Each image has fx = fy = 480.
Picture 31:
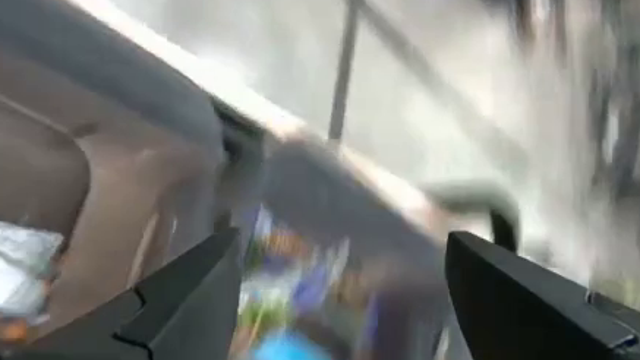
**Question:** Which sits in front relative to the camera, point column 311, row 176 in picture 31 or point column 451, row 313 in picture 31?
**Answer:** Should be point column 311, row 176 in picture 31.

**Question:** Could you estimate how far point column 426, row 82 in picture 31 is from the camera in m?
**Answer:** About 2.305 meters.

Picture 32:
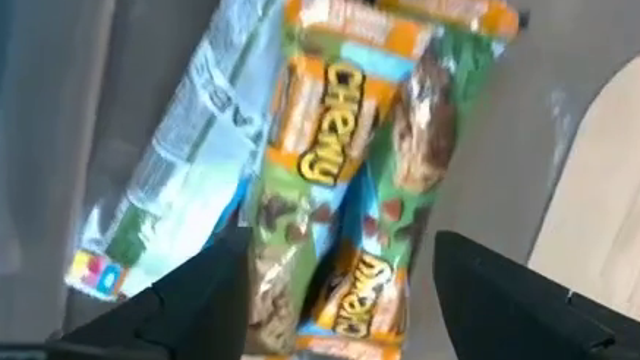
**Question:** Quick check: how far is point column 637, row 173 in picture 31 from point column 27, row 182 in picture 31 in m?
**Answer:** Close to 3.871 meters.

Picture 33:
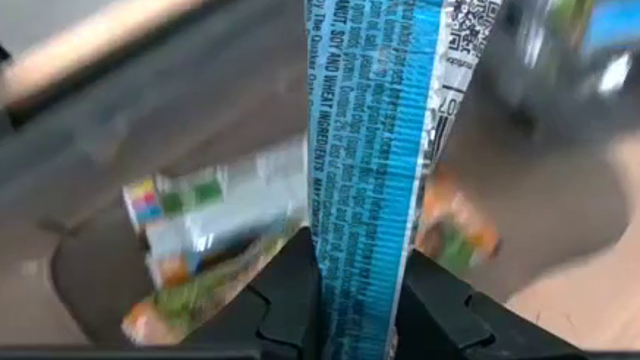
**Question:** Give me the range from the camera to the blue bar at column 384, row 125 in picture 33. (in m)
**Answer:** 0.076 meters, roughly.

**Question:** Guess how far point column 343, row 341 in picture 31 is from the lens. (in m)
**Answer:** Depth: 0.322 meters.

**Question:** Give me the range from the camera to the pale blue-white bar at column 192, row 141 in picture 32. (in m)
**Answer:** Maybe 0.150 meters.

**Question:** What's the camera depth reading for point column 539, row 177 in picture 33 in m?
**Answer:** About 0.260 meters.

